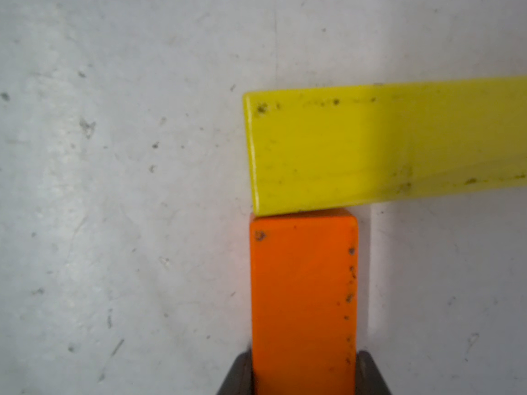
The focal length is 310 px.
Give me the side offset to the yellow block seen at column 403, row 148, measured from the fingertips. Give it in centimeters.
right 2.5cm
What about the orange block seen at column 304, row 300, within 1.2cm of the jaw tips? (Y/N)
N
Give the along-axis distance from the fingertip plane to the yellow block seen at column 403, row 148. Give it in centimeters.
1.4cm
